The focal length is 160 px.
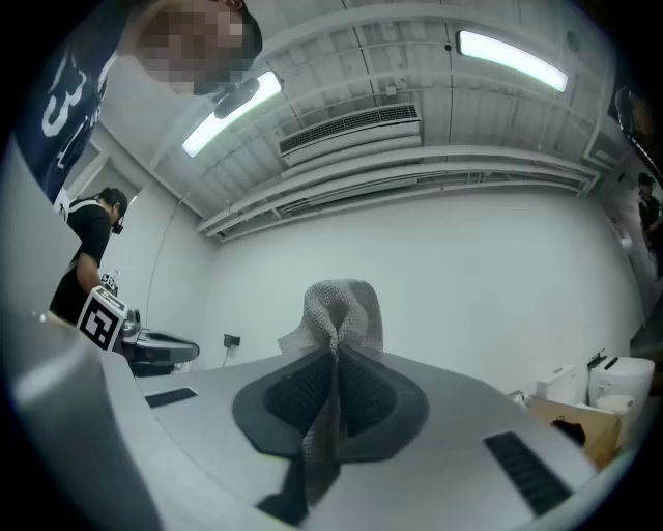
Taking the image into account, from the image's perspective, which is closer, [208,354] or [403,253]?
[403,253]

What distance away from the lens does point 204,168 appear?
64.09 inches

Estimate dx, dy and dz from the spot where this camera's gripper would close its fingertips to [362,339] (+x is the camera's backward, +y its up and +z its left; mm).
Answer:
(-10, -5, -29)

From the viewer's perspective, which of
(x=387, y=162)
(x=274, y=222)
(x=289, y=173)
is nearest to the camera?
(x=387, y=162)

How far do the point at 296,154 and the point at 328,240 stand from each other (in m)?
0.98

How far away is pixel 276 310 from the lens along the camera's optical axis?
158.6 cm

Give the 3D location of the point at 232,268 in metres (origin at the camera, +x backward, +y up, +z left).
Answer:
(-2.213, -0.039, 1.590)

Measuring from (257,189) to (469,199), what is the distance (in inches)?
103.39

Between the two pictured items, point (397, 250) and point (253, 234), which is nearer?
point (397, 250)

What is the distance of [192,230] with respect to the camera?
7.041 feet

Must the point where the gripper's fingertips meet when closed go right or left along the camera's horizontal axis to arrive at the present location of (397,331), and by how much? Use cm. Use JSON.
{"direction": "right", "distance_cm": 49.3}

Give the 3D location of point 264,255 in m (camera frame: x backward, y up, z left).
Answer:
(-2.037, 0.136, 0.946)

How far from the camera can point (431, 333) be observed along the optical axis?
1.01m

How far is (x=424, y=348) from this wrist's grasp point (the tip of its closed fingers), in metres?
1.24

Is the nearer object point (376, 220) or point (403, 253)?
point (403, 253)

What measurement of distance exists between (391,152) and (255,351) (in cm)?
241.1

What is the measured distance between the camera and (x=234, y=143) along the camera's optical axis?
4.635 feet

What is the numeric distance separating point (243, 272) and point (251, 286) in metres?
0.34

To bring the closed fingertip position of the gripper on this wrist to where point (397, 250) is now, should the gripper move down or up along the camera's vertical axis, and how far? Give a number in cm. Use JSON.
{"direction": "up", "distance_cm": 19.4}

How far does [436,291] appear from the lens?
1118mm

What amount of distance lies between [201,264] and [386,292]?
2.93 meters

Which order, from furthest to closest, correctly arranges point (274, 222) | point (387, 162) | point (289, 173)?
point (274, 222) → point (289, 173) → point (387, 162)

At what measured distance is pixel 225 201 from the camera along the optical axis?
2190mm

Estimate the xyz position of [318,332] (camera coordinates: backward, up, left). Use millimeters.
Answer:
(-111, -49, 11)

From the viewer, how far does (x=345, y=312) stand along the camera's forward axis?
0.12 metres

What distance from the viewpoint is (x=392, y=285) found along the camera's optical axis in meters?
1.28

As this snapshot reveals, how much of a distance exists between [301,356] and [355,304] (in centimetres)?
5.8
